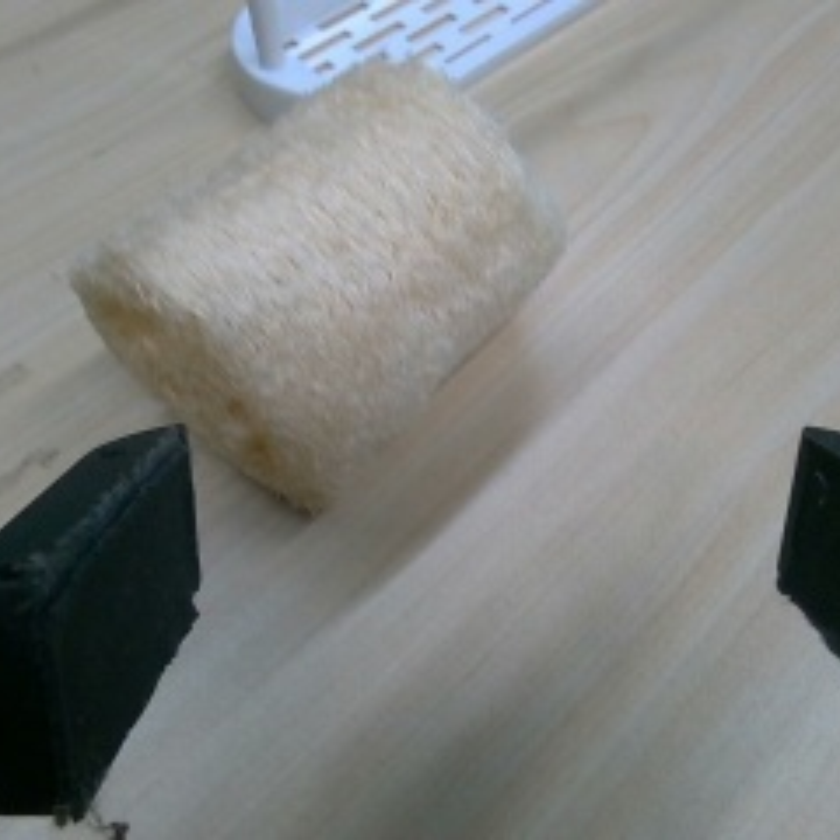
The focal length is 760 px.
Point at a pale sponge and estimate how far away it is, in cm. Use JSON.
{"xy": [302, 292], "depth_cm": 12.4}
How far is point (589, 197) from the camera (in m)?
0.21
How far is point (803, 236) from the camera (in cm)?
20.5
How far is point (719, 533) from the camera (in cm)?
16.2
